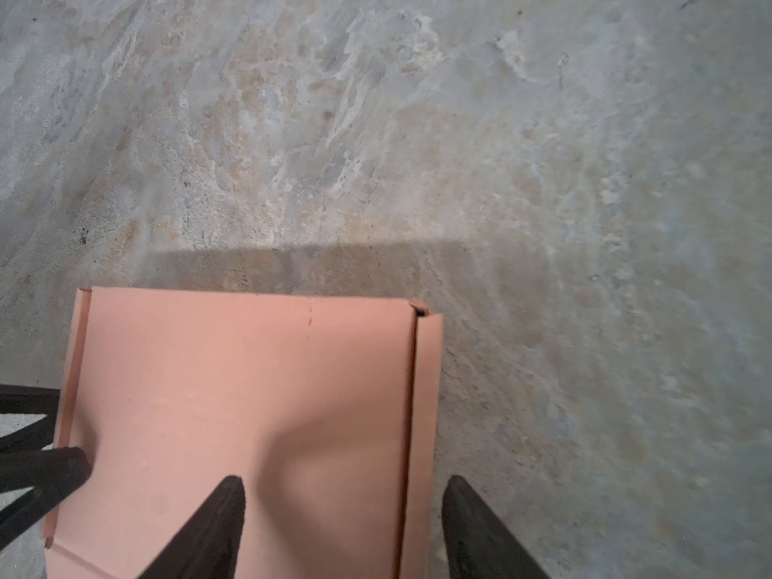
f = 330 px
**Question:** How far must I translate sideways so my jaws align with the box at <286, 392>? Use a full sentence.
**Answer:** The side-to-side move that centers the gripper on the box at <286, 392> is 1.4 cm left.

**Question:** fingertips to the box at <286, 392>, forward component along the approach axis only? Use a full sentence.
**Answer:** The approach-axis offset between the TCP and the box at <286, 392> is 1.9 cm.

